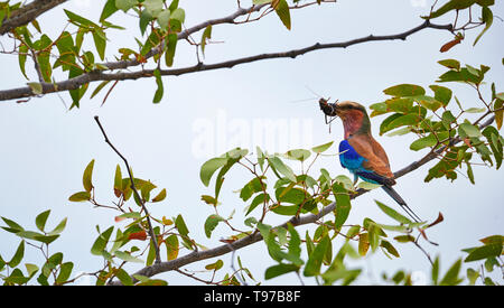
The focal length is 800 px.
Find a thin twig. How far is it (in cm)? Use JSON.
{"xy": [134, 190], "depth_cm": 148.6}
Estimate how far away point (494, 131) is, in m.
1.67
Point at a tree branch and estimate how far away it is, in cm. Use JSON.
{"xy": [292, 221], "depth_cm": 150.6}
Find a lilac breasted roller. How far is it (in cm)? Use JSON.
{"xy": [363, 149], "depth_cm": 178.0}
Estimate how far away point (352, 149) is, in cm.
179.5
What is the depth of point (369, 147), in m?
1.79
